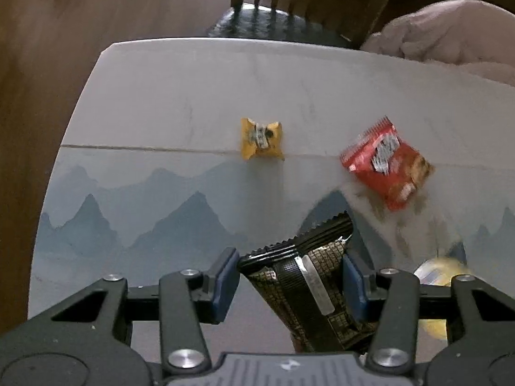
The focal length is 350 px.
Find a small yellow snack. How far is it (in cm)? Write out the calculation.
Pixel: (261, 137)
Opposite edges: (241, 138), (282, 138)
Size in pixels = 282 − 241 = 41 px
True size ≈ 4.9 cm
Depth = focal length × true size ÷ size in pixels = 350 × 4.9 ÷ 41 = 41.8 cm
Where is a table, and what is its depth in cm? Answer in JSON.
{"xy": [153, 105], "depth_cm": 42.9}
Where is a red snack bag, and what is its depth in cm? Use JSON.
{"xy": [386, 162], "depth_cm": 42.7}
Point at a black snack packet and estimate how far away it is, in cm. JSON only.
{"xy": [307, 277], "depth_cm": 14.2}
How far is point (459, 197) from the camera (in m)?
0.458
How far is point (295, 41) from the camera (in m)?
0.911
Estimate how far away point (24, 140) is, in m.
1.133
